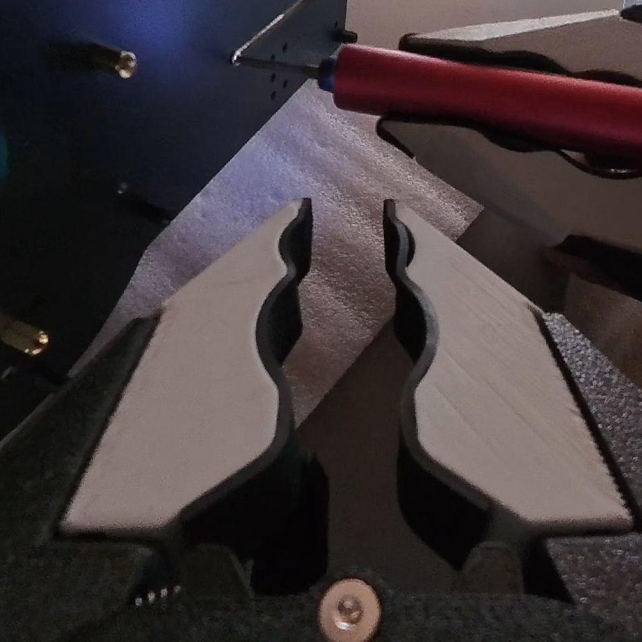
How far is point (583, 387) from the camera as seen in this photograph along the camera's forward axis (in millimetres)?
80

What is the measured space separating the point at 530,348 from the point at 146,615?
2.48 inches

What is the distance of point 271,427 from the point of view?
7.7 cm

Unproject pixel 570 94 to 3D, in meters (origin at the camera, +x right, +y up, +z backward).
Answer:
(0.069, 0.063, -0.140)

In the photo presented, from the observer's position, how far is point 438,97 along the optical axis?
0.492 feet

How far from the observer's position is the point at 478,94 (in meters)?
0.15

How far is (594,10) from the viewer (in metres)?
0.33

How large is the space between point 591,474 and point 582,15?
0.14 meters

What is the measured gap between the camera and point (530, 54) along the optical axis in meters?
0.15

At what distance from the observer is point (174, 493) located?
2.76 inches

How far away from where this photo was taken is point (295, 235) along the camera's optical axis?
0.12m

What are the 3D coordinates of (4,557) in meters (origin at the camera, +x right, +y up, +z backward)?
(-0.034, -0.025, -0.066)

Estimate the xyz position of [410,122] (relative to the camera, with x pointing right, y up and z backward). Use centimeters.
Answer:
(2.8, 6.0, -15.7)

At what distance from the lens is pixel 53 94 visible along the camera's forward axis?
122 millimetres
